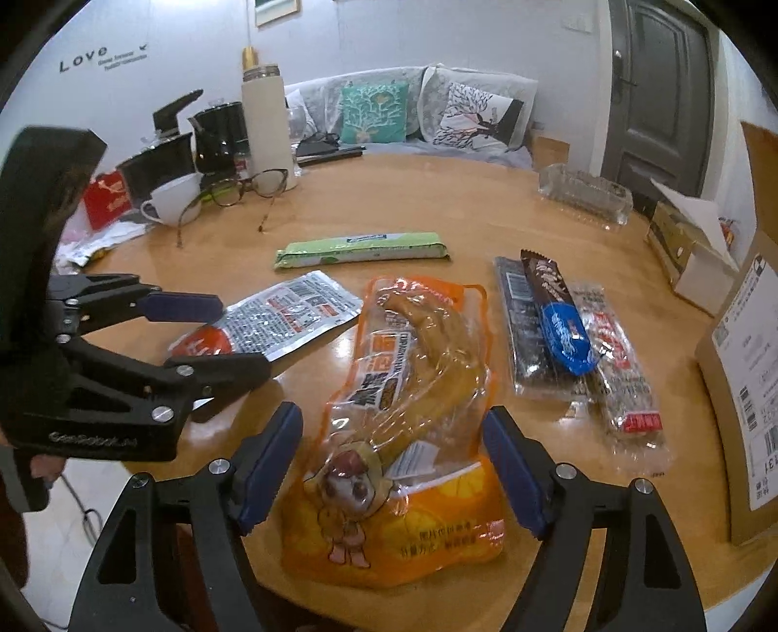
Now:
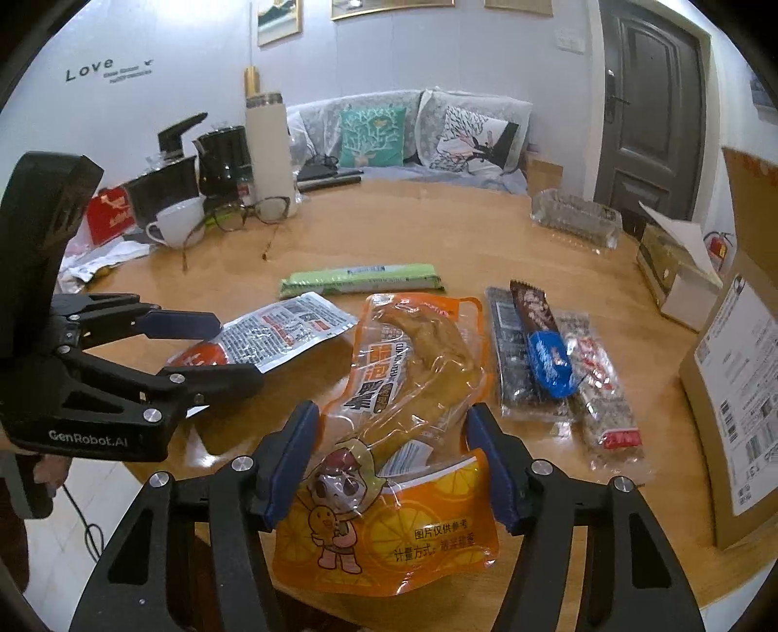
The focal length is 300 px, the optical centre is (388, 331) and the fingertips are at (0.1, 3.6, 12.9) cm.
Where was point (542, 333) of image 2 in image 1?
[557, 305]
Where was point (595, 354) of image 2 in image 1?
[612, 330]
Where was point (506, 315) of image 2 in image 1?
[517, 285]
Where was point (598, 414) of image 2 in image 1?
[617, 395]
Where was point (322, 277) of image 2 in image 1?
[320, 246]
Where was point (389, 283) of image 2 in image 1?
[392, 251]
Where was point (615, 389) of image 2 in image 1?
[634, 368]
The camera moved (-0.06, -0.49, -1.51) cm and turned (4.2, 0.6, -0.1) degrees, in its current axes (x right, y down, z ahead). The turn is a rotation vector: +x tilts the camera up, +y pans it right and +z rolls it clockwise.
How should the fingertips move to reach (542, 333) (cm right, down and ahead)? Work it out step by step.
Same point in image 1: (557, 305)
Lens distortion: too large to triangulate
Estimated depth ≈ 16.7 cm
Right of the camera ≈ 9.5 cm
Down from the camera ≈ 0.1 cm
From the fingertips = (right, down, depth) - fingertips = (9.5, 0.1, 16.7) - (0.1, 3.6, 12.9) = (9.4, -3.5, 3.8) cm
If I closed now, would that point be between the fingertips? no
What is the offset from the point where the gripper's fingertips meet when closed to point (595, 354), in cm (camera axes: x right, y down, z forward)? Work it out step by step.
Same point in image 1: (612, 330)
Lens distortion: too large to triangulate
Estimated depth ≈ 16.5 cm
Right of the camera ≈ 13.9 cm
Down from the camera ≈ 1.6 cm
From the fingertips = (right, down, depth) - fingertips = (13.9, 1.6, 16.5) - (0.1, 3.6, 12.9) = (13.8, -2.0, 3.6) cm
If I closed now, would that point be between the fingertips? no
